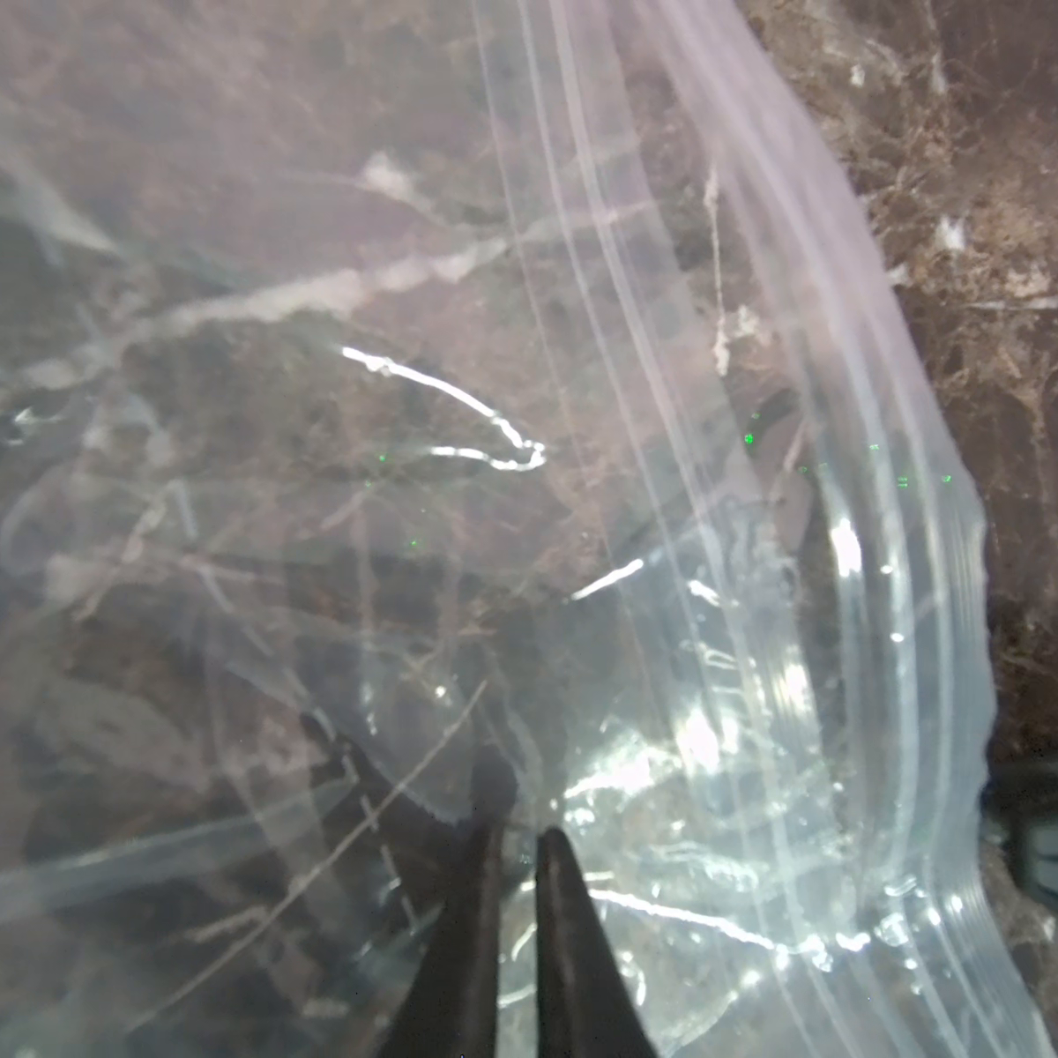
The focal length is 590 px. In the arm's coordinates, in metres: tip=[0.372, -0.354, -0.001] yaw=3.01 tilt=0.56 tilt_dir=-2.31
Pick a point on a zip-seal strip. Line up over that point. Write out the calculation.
Zip-seal strip: pixel (882, 459)
Going straight down, the gripper lands at: (523, 860)
Offset right in the picture ≈ 0.073 m
Offset up in the picture ≈ 0.061 m
Picture right, in the arm's axes = (cos(yaw), sin(yaw)) = (cos(3.01), sin(3.01)) = (-0.991, 0.131)
Picture up, in the arm's axes = (-sin(yaw), cos(yaw)) = (-0.131, -0.991)
Move = offset right * picture right + offset up * picture up = 0.073 * (-0.991, 0.131) + 0.061 * (-0.131, -0.991) = (-0.080, -0.051) m
New position = tip + move = (0.372, -0.354) + (-0.080, -0.051) = (0.292, -0.405) m
Distance to move = sqrt((-0.080)^2 + (-0.051)^2) = 0.095 m
Lined up before moving (within 0.02 m)? 0.095 >= 0.02, so no
